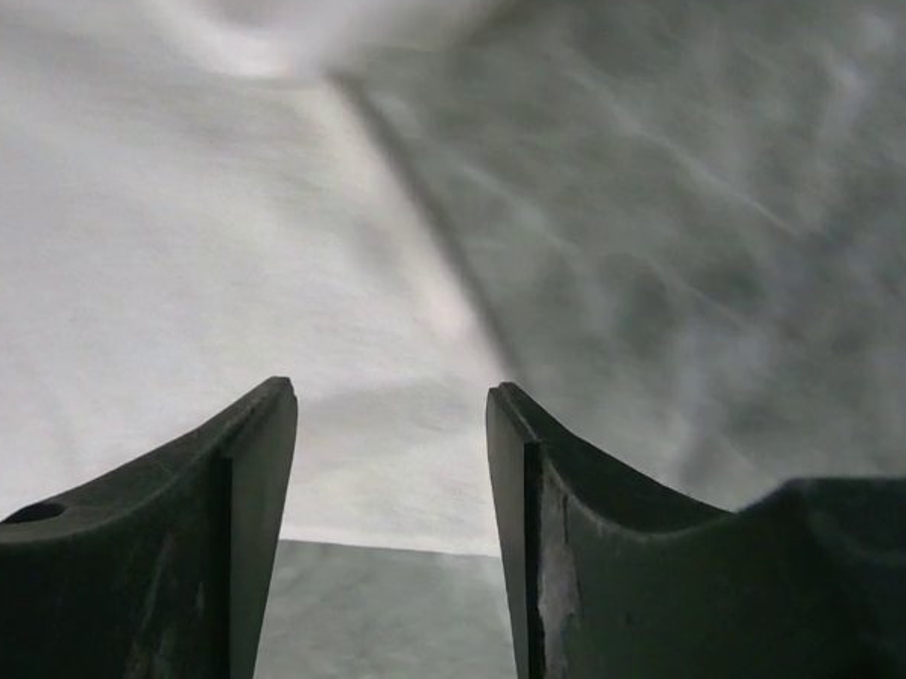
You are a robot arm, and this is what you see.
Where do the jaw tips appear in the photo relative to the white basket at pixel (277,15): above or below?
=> below
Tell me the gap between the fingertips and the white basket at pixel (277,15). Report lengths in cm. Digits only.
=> 10.8
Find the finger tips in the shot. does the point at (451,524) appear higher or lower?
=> lower
